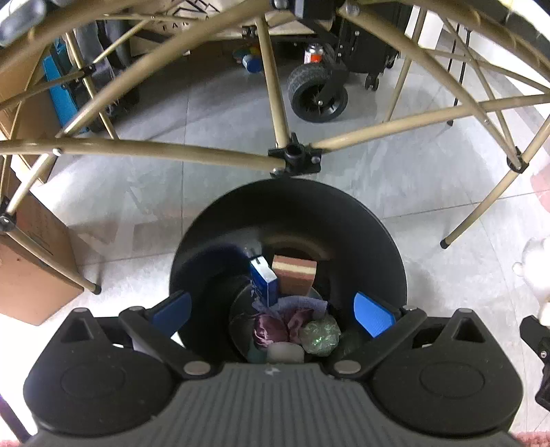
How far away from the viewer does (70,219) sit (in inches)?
21.64

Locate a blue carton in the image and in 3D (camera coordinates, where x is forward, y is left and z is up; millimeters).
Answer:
[263,281], at (385, 15, -79)

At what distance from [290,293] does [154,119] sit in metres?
0.705

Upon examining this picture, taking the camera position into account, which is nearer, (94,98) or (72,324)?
(72,324)

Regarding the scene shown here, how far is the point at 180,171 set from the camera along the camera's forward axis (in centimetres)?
62.5

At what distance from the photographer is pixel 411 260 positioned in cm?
51.9

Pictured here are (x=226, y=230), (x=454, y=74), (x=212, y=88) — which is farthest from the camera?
(x=454, y=74)

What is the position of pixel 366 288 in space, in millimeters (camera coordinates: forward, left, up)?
(290, -112, -71)

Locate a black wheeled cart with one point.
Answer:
[317,92]

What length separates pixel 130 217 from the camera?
1.827 feet

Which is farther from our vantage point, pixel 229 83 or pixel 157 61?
pixel 229 83

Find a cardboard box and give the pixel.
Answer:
(31, 261)

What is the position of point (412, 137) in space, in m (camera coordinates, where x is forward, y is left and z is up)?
(0.721, -0.457, 0.306)

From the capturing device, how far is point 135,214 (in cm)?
56.1

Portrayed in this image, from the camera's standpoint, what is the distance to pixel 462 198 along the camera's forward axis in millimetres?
612

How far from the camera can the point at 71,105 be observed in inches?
23.91

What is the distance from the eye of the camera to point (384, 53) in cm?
68.1

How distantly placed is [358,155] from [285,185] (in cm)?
47.7

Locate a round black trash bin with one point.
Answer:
(288, 213)

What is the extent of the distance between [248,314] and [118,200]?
1.470 ft

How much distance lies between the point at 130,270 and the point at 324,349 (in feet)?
1.398

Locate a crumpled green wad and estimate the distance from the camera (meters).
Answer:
(321, 333), 0.361 meters

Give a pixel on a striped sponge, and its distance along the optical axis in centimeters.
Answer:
(295, 273), 39.8 centimeters
